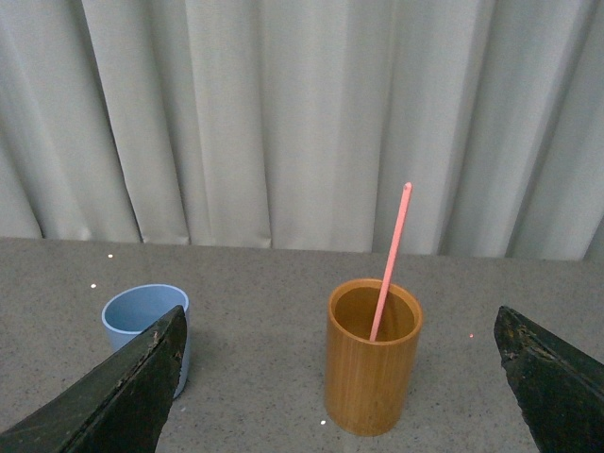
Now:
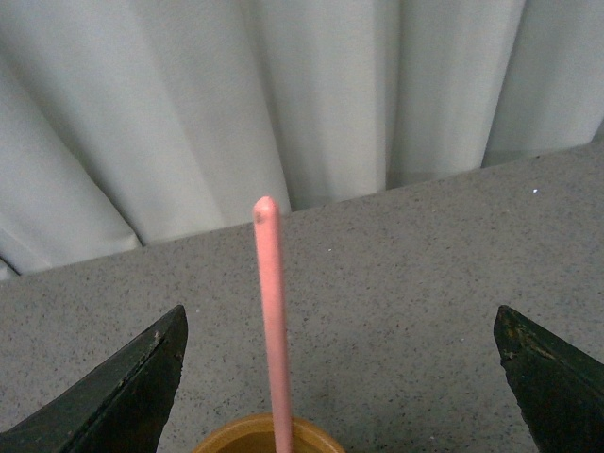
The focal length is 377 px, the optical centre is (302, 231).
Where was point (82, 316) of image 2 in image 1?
[234, 267]
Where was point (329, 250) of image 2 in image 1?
[395, 273]
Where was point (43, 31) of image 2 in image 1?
[289, 115]
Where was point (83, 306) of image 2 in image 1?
[235, 263]
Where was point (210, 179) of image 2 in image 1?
[335, 211]
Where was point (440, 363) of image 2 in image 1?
[453, 341]
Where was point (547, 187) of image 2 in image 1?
[546, 276]
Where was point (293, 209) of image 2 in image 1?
[372, 251]
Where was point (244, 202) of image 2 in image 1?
[348, 232]
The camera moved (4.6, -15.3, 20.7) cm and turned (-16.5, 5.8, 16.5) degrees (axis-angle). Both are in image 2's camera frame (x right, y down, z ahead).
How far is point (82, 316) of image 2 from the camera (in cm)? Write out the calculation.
Same point in image 1: (234, 267)
Lens distortion: small
Without the rotation = (234, 267) rotated by (16.5, -5.8, -16.5) degrees = (191, 183)
Parallax in y = 183 - 316 = -133 px
Pixels from centre = 183 - 231 = -48 px
Depth = (focal length * move down - pixels from centre * move ahead) / parallax = (377 * (-15.3) - (-48) * 20.7) / (-133) = (-5768.1 - (-993.6)) / (-133) = -4774.5 / (-133) = 35.9 cm
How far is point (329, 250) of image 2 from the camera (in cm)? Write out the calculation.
Same point in image 1: (395, 273)
Lens distortion: small
Without the rotation = (395, 273) rotated by (16.5, -5.8, -16.5) degrees = (349, 142)
Parallax in y = 142 - 250 = -108 px
Pixels from centre = 142 - 231 = -89 px
Depth = (focal length * move down - pixels from centre * move ahead) / parallax = (377 * (-15.3) - (-89) * 20.7) / (-108) = (-5768.1 - (-1842.3)) / (-108) = -3925.8 / (-108) = 36.4 cm
